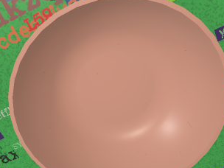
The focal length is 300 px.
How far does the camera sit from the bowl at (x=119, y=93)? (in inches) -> 10
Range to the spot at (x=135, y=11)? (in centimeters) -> 20
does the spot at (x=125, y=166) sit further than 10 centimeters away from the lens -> yes
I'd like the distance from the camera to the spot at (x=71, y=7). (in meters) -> 0.18
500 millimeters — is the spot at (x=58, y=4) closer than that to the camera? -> yes
